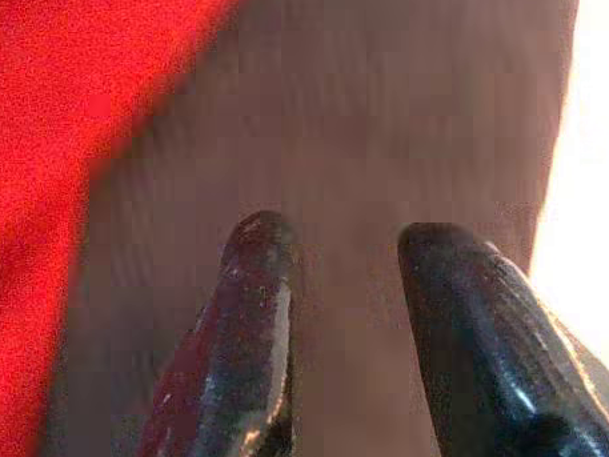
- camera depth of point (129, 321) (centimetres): 11
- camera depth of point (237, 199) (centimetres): 13
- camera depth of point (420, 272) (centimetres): 8
